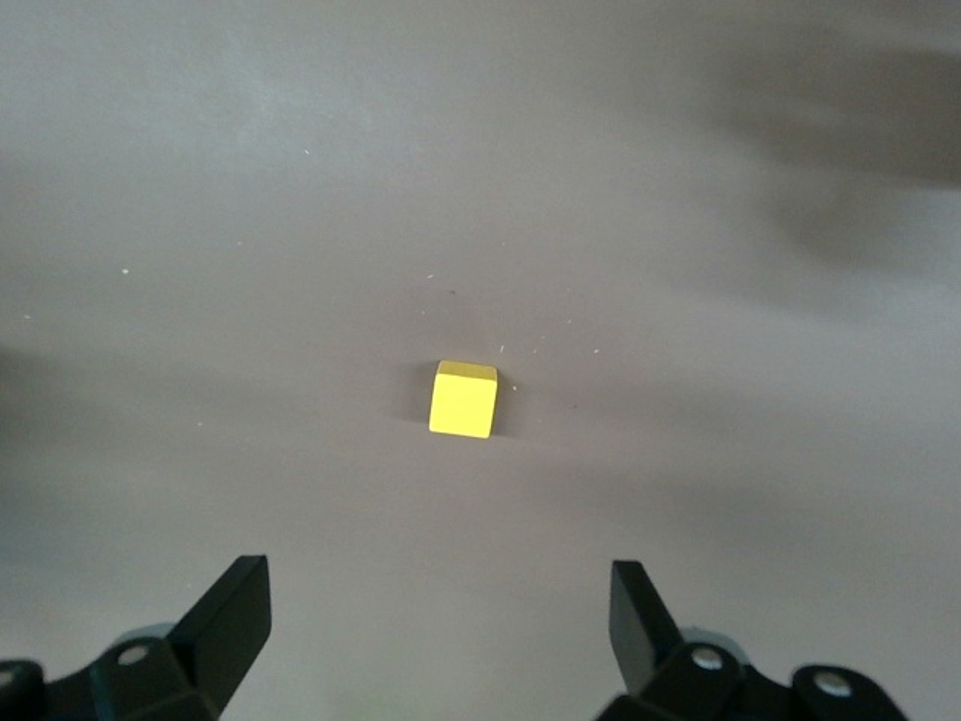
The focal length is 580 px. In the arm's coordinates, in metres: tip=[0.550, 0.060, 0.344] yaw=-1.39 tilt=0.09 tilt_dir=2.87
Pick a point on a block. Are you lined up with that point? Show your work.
Block: at (466, 386)
Going straight down, the gripper lands at: (483, 353)
Offset right in the picture ≈ -0.013 m
Offset up in the picture ≈ -0.019 m
Picture right, in the arm's axes = (cos(yaw), sin(yaw)) = (cos(-1.39), sin(-1.39)) = (0.180, -0.984)
Picture up, in the arm's axes = (-sin(yaw), cos(yaw)) = (0.984, 0.180)
Move = offset right × picture right + offset up × picture up = -0.013 × (0.180, -0.984) + (-0.019) × (0.984, 0.180) = (-0.021, 0.009) m
Goal = tip + move = (0.550, 0.060) + (-0.021, 0.009) = (0.529, 0.069) m
Length of the move = √((-0.021)² + 0.009²) = 0.023 m
Lined up (within 0.02 m)? 0.023 ≥ 0.02, so no
